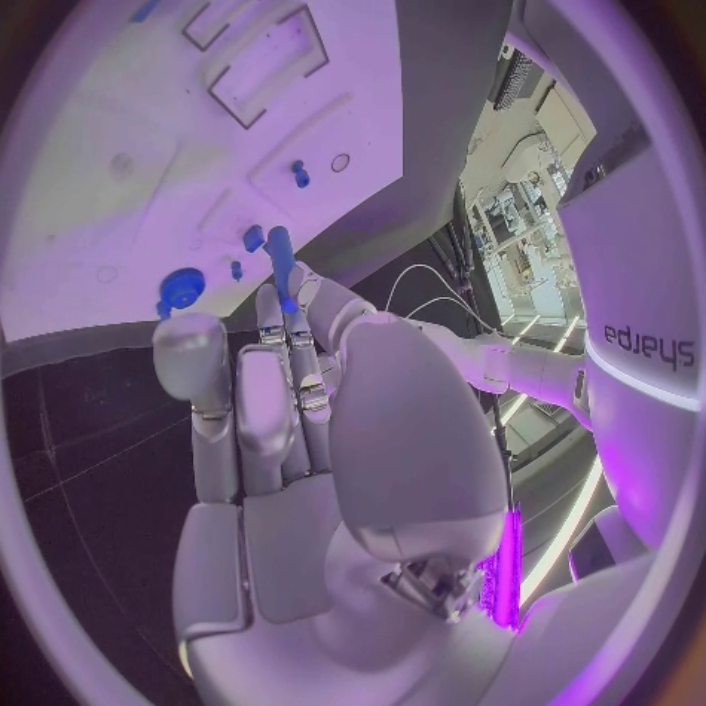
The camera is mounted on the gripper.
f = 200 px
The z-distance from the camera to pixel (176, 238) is 14.4 cm.
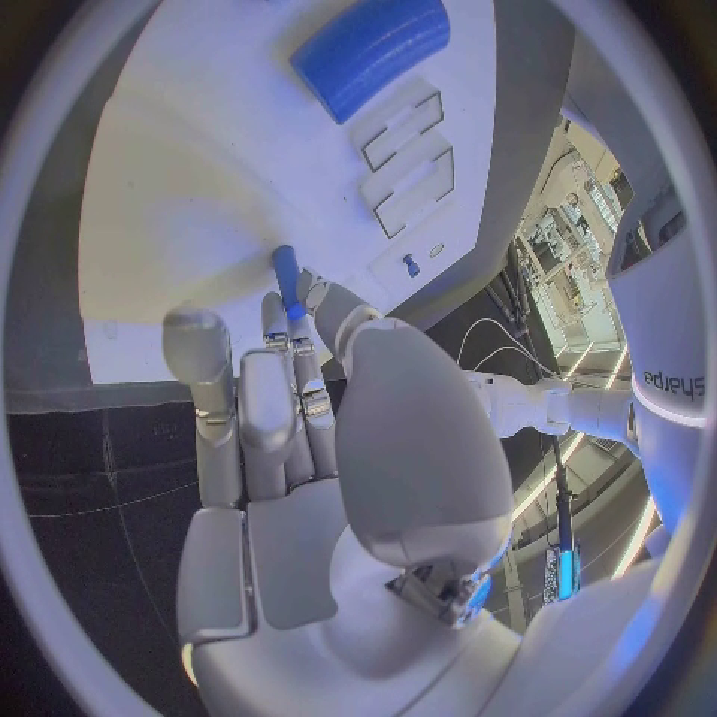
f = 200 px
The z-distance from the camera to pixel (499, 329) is 63.8 cm.
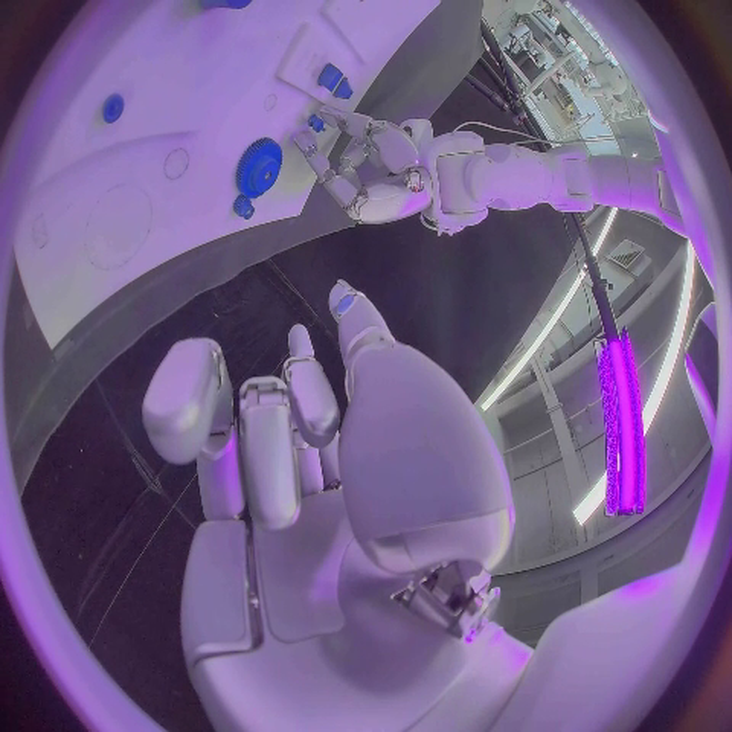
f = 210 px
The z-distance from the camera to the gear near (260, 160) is 16.4 cm.
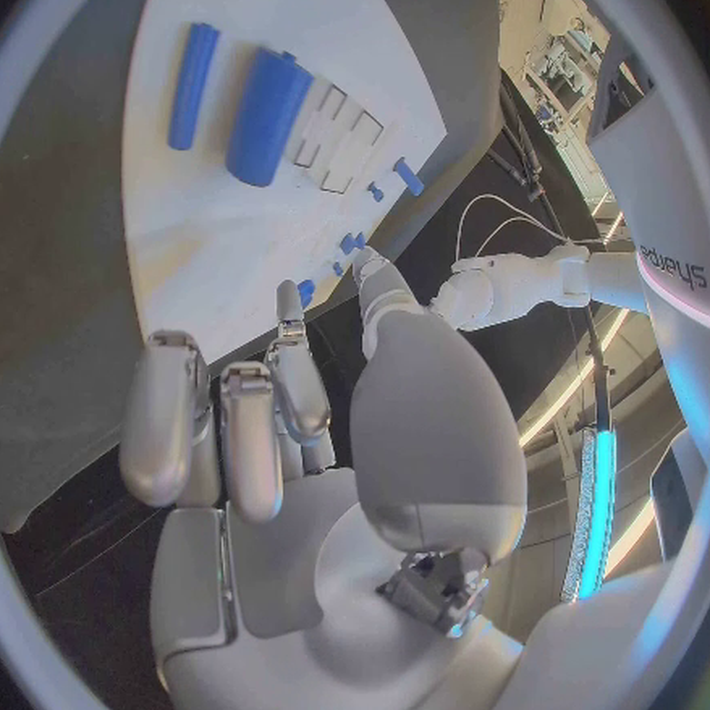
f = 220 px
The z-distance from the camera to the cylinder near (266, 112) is 7.7 cm.
